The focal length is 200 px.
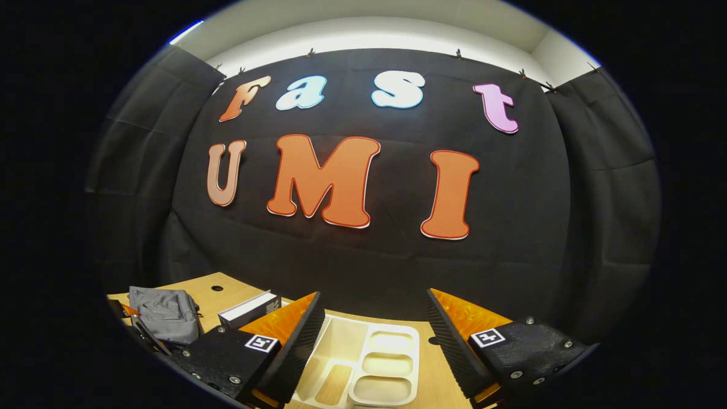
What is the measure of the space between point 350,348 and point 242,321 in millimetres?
239

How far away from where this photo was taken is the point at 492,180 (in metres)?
0.526

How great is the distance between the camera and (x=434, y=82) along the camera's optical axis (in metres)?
0.554

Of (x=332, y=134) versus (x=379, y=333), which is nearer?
(x=379, y=333)

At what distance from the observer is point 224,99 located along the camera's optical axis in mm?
720

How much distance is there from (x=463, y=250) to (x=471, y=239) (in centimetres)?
4.7

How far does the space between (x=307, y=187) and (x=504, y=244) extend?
68.7 cm

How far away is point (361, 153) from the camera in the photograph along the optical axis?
1.902ft

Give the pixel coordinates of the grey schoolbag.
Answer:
(162,312)

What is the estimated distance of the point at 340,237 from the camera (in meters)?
0.602

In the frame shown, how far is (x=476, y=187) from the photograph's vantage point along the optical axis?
0.535 metres

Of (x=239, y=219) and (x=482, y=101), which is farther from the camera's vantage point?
(x=239, y=219)

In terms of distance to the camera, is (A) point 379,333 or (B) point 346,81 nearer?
(A) point 379,333

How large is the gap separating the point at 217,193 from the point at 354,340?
819 mm

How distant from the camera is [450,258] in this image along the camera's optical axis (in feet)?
1.805

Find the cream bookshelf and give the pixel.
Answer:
(358,367)

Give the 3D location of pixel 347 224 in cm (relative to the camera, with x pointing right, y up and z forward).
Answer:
(-4.7, -6.7, 59.1)

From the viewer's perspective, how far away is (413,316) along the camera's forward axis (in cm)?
57.5

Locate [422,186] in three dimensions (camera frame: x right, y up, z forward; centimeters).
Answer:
(17.4, 6.2, 55.9)
